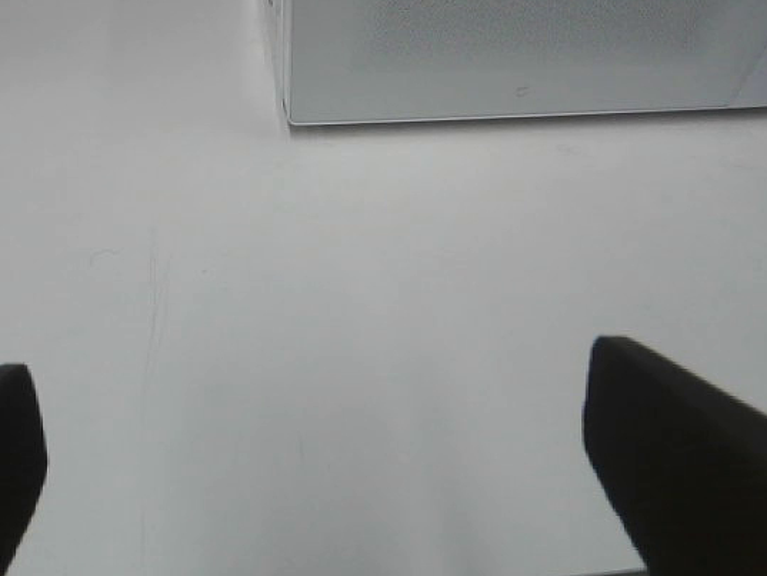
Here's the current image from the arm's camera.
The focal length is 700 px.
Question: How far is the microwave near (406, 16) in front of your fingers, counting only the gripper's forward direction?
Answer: 37.6 cm.

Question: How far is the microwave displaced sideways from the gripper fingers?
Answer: Right by 6.4 cm.

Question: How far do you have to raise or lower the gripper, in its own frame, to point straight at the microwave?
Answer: Up by 3.8 cm.

